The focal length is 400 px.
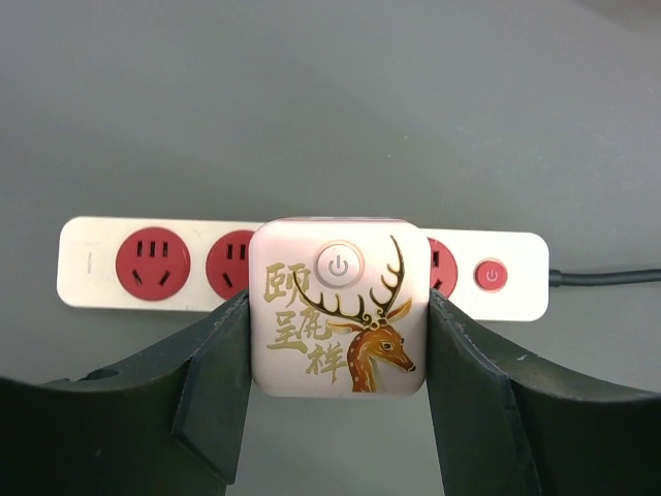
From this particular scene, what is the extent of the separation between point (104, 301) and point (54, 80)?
5.26 inches

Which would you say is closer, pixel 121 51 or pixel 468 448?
pixel 468 448

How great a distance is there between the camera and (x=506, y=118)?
23.6 centimetres

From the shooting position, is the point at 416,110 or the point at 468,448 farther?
the point at 416,110

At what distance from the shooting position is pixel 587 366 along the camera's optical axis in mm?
229

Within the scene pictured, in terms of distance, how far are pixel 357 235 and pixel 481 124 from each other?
156 mm

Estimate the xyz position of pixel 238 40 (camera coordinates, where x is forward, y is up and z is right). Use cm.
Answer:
(23.4, 12.1, -5.7)

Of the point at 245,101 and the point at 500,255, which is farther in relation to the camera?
the point at 245,101

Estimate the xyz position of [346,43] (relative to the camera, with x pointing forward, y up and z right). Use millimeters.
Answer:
(236, 120, 6)

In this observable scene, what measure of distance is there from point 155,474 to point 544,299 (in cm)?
19.2

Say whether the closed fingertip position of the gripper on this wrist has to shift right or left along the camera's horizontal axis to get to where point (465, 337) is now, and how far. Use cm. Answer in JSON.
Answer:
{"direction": "right", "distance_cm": 3.1}

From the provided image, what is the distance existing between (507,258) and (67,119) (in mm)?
254

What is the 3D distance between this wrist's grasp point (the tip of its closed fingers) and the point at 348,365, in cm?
3.2

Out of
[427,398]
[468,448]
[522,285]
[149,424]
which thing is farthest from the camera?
[427,398]

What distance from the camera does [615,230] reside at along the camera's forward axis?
235 millimetres

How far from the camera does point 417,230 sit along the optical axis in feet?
0.401

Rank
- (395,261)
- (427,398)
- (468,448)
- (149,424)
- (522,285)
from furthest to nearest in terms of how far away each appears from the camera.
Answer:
(427,398)
(522,285)
(395,261)
(468,448)
(149,424)

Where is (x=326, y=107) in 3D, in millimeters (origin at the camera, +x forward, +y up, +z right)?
(233, 81, -5)

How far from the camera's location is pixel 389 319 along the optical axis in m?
0.121

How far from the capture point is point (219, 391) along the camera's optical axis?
0.336 ft

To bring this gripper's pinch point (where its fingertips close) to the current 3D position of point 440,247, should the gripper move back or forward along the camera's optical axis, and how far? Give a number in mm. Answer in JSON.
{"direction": "forward", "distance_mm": 53}

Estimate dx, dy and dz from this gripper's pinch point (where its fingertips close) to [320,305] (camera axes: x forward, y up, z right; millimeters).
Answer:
(-28, 2, -5)

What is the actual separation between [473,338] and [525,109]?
7.55 inches

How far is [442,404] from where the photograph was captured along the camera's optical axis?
11.6cm

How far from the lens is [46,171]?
226 mm

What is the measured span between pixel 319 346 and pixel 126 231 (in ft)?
0.446

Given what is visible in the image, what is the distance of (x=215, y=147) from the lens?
0.754 ft
